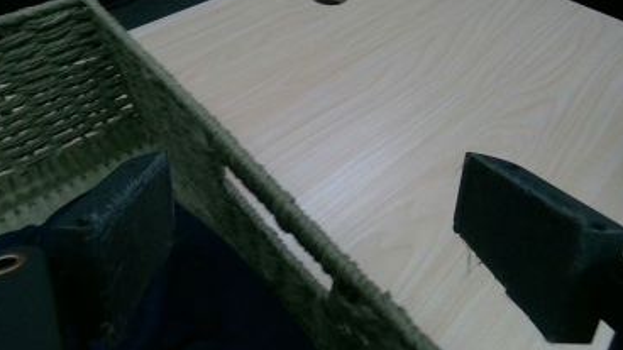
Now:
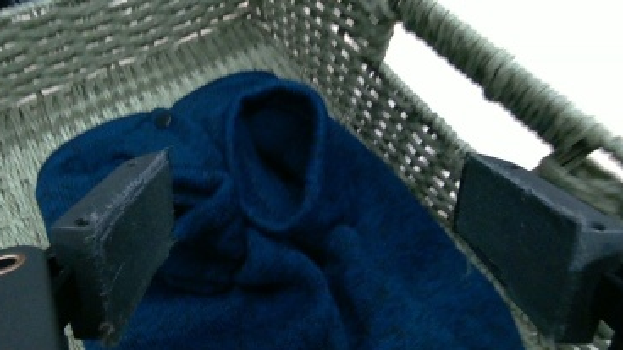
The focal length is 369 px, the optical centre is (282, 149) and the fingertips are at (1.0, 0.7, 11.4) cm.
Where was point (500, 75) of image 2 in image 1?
[284, 213]
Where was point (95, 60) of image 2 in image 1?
out of view
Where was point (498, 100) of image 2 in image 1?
[290, 232]
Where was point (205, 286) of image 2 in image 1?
out of view
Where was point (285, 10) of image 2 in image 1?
[155, 119]
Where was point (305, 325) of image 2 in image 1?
out of view
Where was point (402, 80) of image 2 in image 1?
[239, 197]
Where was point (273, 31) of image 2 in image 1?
[154, 131]
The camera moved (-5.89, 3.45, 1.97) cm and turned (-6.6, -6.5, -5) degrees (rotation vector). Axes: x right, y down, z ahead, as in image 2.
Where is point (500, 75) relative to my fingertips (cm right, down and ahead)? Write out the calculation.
In image 1: (284, 213)
Lens distortion: small
Without the rotation = (284, 213) rotated by (6.6, 6.5, 5) degrees = (322, 172)
Shift in x = 322 − 500 = -178 px
Pixels from centre = 322 − 282 = 40 px
Depth = (focal length × move right − pixels from centre × move ahead) ÷ shift = (369 × (-5.89) − 40 × 1.97) ÷ (-178) = (-2173.41 − 78.8) ÷ (-178) = -2252.21 ÷ (-178) = 12.7 cm
Right of the camera = (x − centre x) × depth ÷ focal length = (500 − 282) × 12.7 ÷ 369 = 7.5 cm
Down from the camera = (y − centre y) × depth ÷ focal length = (75 − 149) × 12.7 ÷ 369 = -2.5 cm
Offset = (right, down, depth) − fingertips = (7.5, -2.5, 12.7) − (1.0, 0.7, 11.4) = (6.5, -3.2, 1.3) cm
If I closed now, would that point be between the fingertips? no
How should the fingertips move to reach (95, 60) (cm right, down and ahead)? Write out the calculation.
In image 1: out of view, so can't triangulate
Depth ≈ 26.2 cm
Right of the camera = (x − centre x) × depth ÷ focal length = (95 − 282) × 26.2 ÷ 369 = -13.3 cm
Down from the camera = (y − centre y) × depth ÷ focal length = (60 − 149) × 26.2 ÷ 369 = -6.3 cm
Offset = (right, down, depth) − fingertips = (-13.3, -6.3, 26.2) − (1.0, 0.7, 11.4) = (-14.3, -7.0, 14.8) cm
If I closed now, would that point be between the fingertips? no
